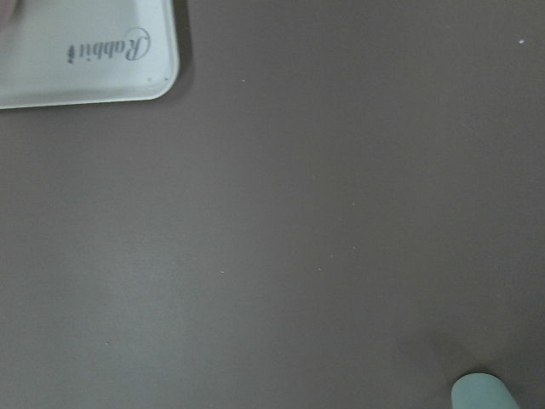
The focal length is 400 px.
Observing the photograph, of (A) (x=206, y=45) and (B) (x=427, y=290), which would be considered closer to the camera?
(A) (x=206, y=45)

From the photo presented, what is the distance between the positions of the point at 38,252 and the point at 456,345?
49.1 cm

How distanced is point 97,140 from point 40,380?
0.388 meters

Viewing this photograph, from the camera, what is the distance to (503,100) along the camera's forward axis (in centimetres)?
32.8

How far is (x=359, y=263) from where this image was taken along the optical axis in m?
0.407

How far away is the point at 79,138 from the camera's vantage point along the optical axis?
16.13 inches

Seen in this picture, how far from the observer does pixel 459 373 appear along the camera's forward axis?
17.19 inches

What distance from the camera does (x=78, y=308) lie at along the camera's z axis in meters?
0.500

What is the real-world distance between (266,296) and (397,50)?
0.279m

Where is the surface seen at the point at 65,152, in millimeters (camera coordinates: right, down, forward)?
(-220, -57, 419)

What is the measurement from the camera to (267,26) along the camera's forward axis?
338mm

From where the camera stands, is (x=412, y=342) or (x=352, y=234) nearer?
(x=352, y=234)

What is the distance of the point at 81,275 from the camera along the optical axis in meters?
0.479

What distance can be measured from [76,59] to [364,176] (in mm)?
295

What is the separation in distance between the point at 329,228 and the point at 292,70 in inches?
6.13

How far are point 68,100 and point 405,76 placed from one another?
1.040ft

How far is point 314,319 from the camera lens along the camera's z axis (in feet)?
1.454

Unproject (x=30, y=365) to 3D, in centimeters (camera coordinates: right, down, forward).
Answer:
(-34.3, 22.4, 55.7)

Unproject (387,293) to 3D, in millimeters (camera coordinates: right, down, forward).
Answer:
(120, 91, 414)

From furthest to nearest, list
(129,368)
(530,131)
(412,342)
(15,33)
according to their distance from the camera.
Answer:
(129,368), (412,342), (15,33), (530,131)

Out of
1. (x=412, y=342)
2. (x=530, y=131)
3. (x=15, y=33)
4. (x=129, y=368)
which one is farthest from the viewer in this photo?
(x=129, y=368)

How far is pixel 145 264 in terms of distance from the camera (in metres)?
0.456
